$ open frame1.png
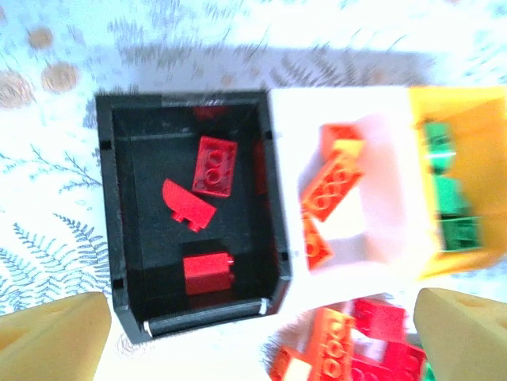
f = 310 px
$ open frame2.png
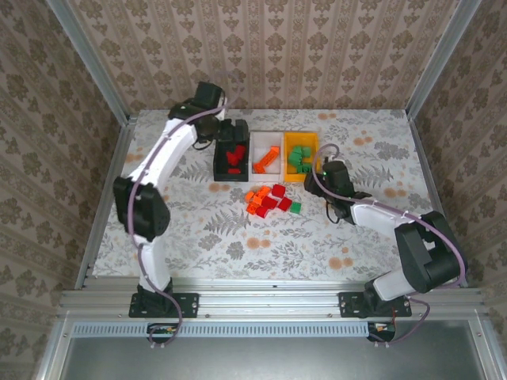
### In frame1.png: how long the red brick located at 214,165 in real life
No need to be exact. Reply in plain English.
The true length of the red brick located at 214,165, not its pixel size, is 5 cm.

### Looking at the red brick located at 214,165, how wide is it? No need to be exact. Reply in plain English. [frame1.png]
The physical width of the red brick located at 214,165 comes out to 3 cm.

